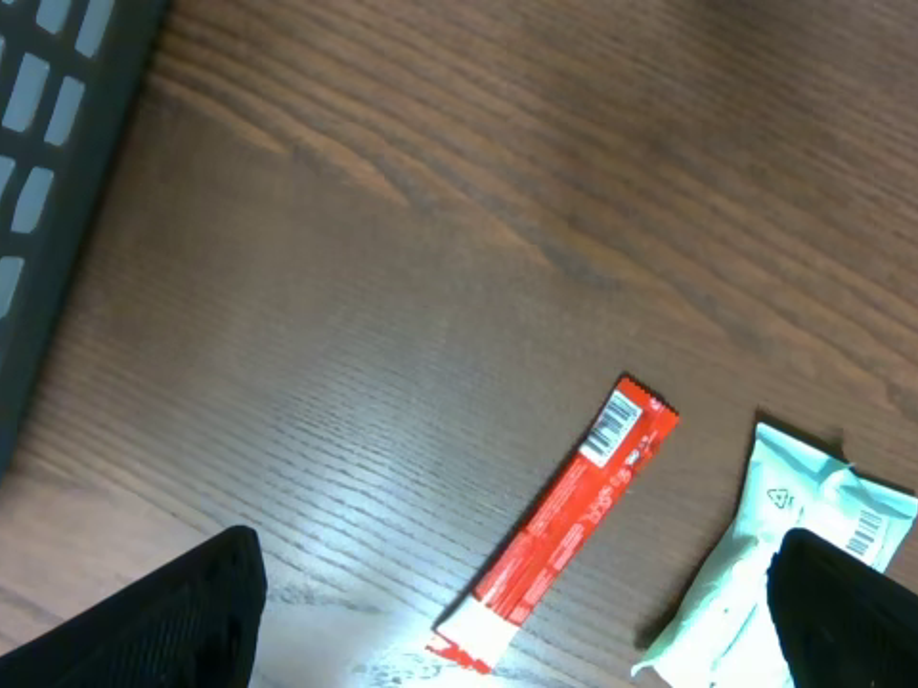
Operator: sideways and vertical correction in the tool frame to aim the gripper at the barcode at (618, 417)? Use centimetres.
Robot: right 4.9; down 8.2
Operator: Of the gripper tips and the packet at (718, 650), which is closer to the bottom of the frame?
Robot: the packet at (718, 650)
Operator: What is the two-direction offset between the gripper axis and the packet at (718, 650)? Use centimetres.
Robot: right 9.1; down 16.7
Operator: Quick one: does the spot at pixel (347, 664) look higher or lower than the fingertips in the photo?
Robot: lower
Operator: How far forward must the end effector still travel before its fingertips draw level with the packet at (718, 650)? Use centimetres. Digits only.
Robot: 11.4
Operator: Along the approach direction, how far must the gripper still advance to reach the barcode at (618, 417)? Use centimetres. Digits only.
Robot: 16.9
